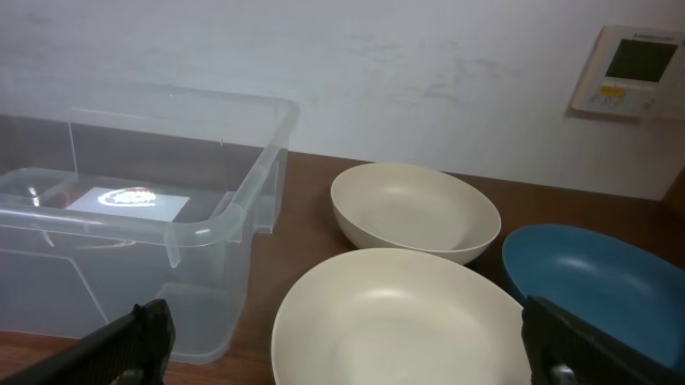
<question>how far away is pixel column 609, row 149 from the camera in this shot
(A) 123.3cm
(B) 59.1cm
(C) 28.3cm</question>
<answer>B</answer>
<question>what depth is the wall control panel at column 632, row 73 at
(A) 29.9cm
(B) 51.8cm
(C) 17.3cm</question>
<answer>B</answer>
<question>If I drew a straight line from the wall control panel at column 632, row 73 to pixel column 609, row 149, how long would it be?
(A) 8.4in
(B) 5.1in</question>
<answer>B</answer>
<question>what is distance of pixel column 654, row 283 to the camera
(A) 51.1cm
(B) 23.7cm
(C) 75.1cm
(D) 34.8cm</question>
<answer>D</answer>
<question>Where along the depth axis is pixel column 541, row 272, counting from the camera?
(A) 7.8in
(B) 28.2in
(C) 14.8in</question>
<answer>C</answer>
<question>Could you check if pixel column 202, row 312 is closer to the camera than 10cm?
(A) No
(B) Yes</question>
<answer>A</answer>
